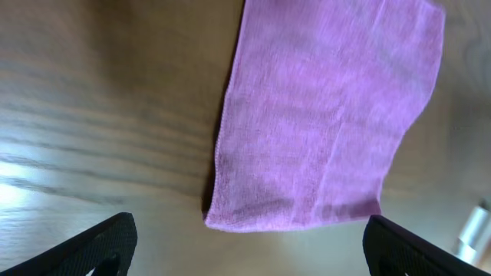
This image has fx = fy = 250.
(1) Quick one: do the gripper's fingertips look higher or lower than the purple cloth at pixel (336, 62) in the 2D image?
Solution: Lower.
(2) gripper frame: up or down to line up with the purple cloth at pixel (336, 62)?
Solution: Up.
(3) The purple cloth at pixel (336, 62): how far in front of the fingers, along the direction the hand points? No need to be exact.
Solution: 0.19 m.
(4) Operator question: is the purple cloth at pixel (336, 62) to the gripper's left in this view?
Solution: Nope.
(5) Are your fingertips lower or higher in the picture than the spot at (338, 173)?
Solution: Lower.
